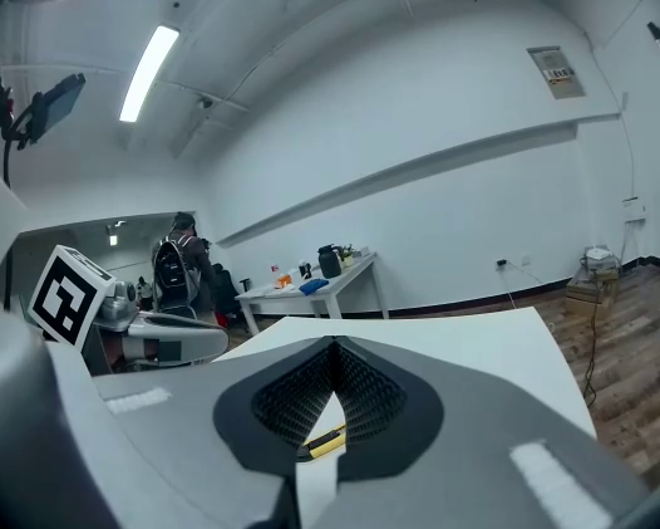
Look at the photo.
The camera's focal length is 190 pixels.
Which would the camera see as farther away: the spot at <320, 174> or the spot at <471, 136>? spot at <320, 174>
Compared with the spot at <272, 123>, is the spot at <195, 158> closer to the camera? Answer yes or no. No
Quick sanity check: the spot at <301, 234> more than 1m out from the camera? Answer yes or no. Yes
